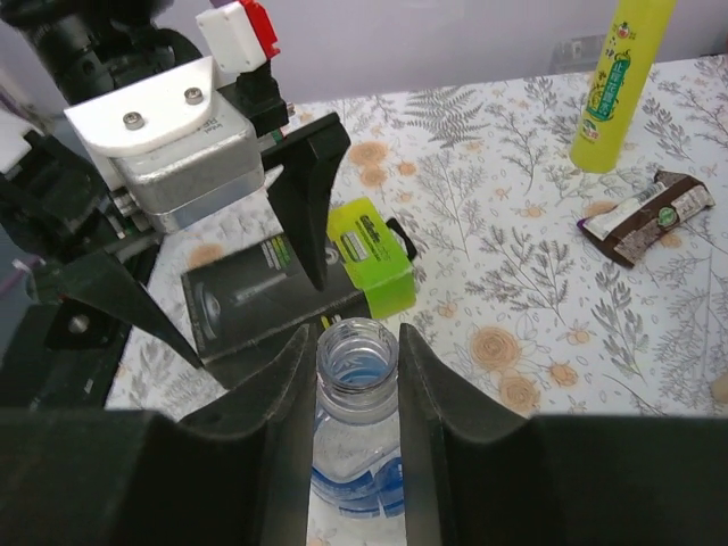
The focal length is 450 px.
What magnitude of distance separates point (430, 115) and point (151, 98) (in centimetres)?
46.4

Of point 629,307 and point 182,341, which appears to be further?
point 629,307

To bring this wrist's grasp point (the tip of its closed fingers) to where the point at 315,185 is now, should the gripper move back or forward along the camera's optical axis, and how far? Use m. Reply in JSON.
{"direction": "forward", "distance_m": 0.085}

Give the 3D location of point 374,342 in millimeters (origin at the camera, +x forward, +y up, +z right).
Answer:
(145, -21, 3)

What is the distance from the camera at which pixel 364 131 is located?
0.553 m

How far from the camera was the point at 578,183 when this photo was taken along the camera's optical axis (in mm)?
456

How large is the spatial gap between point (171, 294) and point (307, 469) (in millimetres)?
394

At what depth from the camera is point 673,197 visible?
398 millimetres

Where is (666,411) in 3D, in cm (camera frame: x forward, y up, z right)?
(32.0, -9.7, 21.9)

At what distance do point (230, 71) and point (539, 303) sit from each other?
32.2 cm

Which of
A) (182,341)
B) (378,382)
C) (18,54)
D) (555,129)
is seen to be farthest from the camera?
(18,54)

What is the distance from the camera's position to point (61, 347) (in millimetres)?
429

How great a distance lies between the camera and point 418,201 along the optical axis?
18.58 inches

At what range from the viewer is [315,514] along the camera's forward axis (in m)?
0.315

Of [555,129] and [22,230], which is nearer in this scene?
[22,230]

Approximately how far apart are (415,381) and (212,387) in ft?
1.079

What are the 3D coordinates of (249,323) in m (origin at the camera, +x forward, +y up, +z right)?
(0.353, -0.036, -0.091)

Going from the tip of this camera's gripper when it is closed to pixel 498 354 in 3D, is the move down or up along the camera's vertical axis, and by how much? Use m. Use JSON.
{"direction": "down", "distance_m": 0.043}

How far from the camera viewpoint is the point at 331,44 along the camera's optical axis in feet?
1.939

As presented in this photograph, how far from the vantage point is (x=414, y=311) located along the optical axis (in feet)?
1.303

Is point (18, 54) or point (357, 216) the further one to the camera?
point (18, 54)

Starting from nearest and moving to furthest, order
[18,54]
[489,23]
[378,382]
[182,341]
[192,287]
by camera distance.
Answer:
[378,382] → [182,341] → [192,287] → [489,23] → [18,54]

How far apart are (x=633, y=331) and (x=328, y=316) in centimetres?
24.6

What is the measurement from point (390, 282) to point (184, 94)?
24.3 centimetres

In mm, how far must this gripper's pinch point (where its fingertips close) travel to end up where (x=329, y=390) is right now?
21

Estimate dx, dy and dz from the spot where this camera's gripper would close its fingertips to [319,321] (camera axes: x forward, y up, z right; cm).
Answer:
(20.5, -1.5, -3.4)

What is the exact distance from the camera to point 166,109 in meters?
0.135
